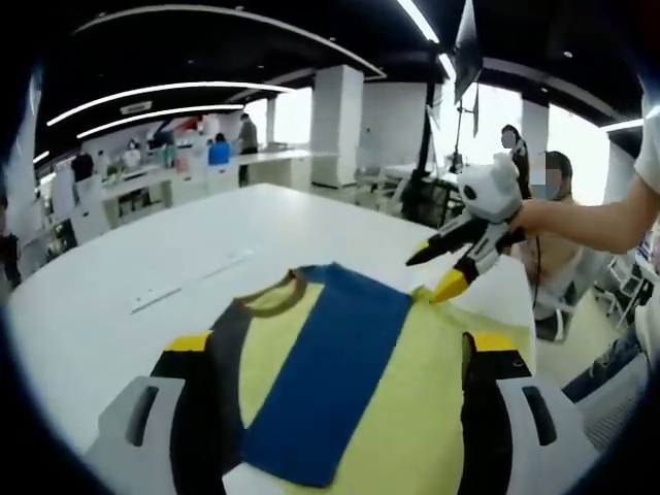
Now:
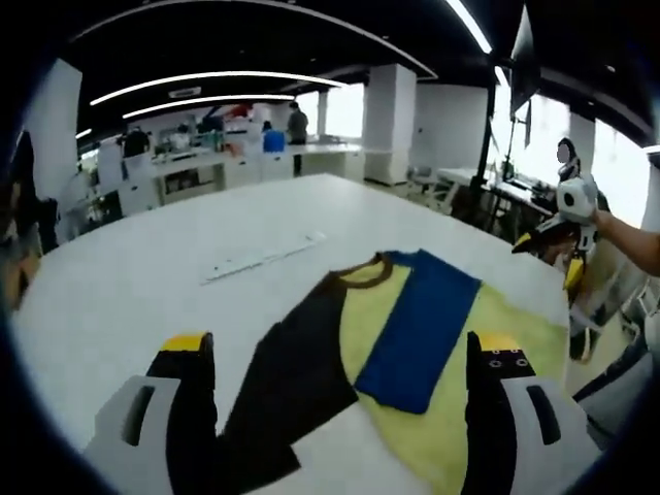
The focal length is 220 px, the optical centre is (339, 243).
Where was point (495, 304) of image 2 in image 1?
[435, 317]
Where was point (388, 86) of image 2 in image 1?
[335, 88]
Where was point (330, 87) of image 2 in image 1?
[278, 93]
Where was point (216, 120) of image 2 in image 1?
[166, 134]
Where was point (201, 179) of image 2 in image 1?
[152, 198]
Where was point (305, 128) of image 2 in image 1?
[256, 136]
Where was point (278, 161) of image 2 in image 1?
[223, 174]
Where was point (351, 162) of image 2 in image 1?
[296, 168]
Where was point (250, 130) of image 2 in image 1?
[195, 144]
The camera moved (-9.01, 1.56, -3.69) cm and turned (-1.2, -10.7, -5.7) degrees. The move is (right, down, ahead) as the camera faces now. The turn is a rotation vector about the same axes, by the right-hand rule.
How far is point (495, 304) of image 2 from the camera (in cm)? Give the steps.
In image 1: (435, 317)
Lens distortion: too large to triangulate
Depth by eye ≈ 31.4 cm
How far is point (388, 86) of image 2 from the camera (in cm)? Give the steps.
In image 1: (335, 88)
Lens distortion: too large to triangulate
Depth by eye ≈ 345.9 cm
